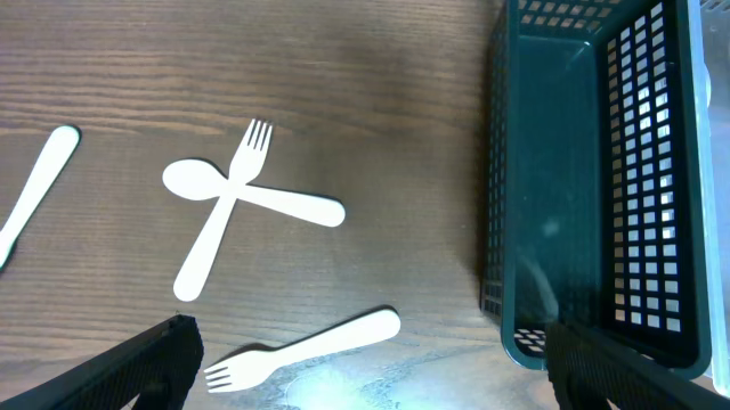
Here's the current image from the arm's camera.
### Do we move right or left to line up with the white spoon @ [194, 180]?
(A) right
(B) left
(B) left

### Sideways distance, fingertips to the fork @ [242, 371]?
(A) left by 9.9 cm
(B) right by 9.9 cm
(A) left by 9.9 cm

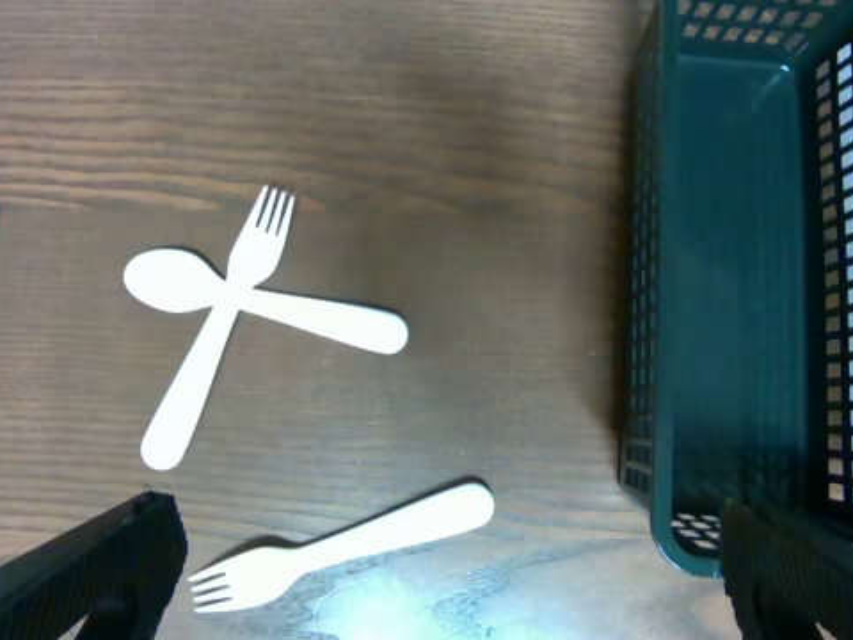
### Do we move right or left to line up with the white spoon @ [173, 281]?
(A) left
(B) right
(A) left

### Sideways distance, fingertips to the fork @ [247, 580]?
(A) left by 9.9 cm
(B) right by 9.9 cm
(A) left by 9.9 cm

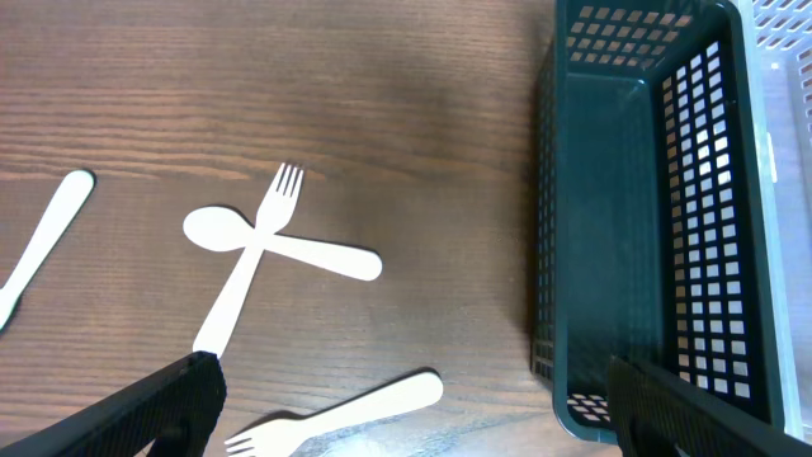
### Do we move right or left to line up with the teal basket @ [655, 278]?
(A) right
(B) left
(A) right

### Sideways distance, fingertips to the white spoon @ [218, 230]?
(A) right by 15.0 cm
(B) left by 15.0 cm
(B) left by 15.0 cm

